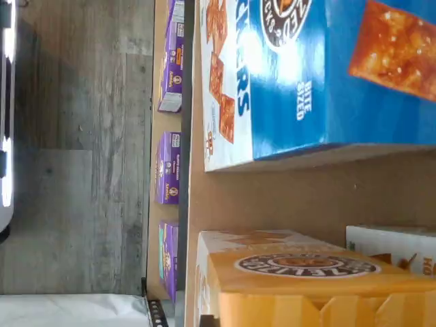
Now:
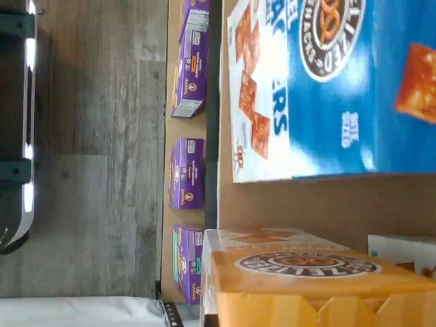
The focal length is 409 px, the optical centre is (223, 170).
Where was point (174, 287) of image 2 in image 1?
[159, 284]
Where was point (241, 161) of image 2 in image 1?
[211, 147]
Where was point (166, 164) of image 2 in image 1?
[152, 159]
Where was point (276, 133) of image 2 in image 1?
[240, 114]
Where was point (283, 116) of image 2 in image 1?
[246, 94]
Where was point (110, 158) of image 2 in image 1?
[94, 153]
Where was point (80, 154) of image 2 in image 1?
[63, 149]
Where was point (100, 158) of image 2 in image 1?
[85, 153]
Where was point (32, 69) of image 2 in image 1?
[11, 61]
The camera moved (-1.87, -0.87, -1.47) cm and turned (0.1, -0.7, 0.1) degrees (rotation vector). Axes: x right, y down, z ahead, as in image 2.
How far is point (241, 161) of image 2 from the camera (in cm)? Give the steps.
In image 1: (211, 147)
Lens distortion: small
Corrected for the turn = (211, 147) rotated by (-0.1, 0.7, -0.1) degrees = (216, 148)
Parallax in x = 216 - 241 = -25 px
Pixels from centre = 216 - 223 = -7 px
Depth = (focal length · move right - pixels from centre · move ahead) / parallax = (409 · (-1.87) - (-7) · (-1.47)) / (-25) = (-764.83 - 10.29) / (-25) = -775.12 / (-25) = 31.0 cm
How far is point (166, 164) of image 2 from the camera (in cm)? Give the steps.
In image 1: (152, 159)
Lens distortion: small
Corrected for the turn = (152, 159) rotated by (-0.1, 0.7, -0.1) degrees = (157, 160)
Parallax in x = 157 - 166 = -9 px, too small to triangulate
Depth ≈ 100.2 cm
